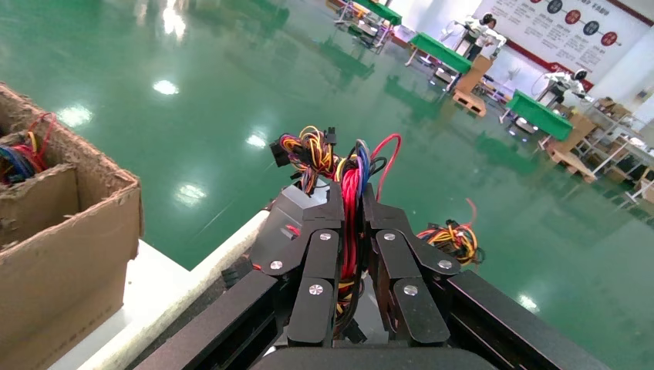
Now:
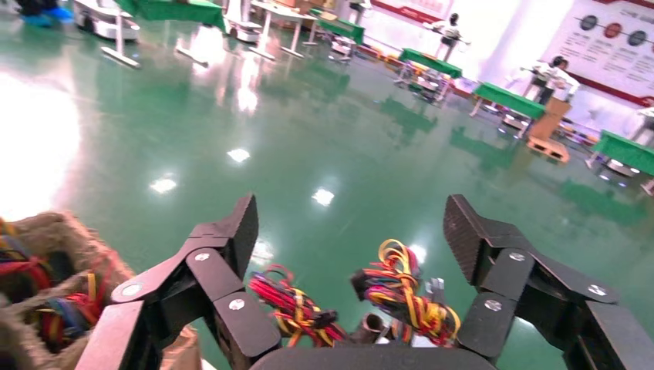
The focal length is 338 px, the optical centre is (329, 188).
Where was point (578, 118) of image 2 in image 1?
[498, 77]
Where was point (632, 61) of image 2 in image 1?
[547, 27]
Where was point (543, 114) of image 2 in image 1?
[469, 69]
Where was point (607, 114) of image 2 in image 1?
[522, 76]
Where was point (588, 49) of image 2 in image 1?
[514, 11]
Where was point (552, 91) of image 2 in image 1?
[480, 48]
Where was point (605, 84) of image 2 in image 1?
[524, 47]
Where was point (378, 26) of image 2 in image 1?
out of view
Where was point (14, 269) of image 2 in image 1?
out of view
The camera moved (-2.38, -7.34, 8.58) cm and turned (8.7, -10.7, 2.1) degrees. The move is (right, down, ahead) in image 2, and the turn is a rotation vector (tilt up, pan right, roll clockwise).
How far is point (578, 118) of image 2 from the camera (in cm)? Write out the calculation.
Match in image 1: (498, 77)
Lens distortion: small
With the camera's turn undone = (498, 77) rotated by (-8.7, 10.7, -2.1) degrees = (573, 114)
Shift in x = 573 − 578 = -5 px, too small to triangulate
Depth by eye ≈ 512.3 cm
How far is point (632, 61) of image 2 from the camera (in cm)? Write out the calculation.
Match in image 1: (547, 27)
Lens distortion: small
With the camera's turn undone = (547, 27) rotated by (-8.7, 10.7, -2.1) degrees = (625, 58)
Shift in x = 625 − 632 = -7 px, too small to triangulate
Depth by eye ≈ 479.3 cm
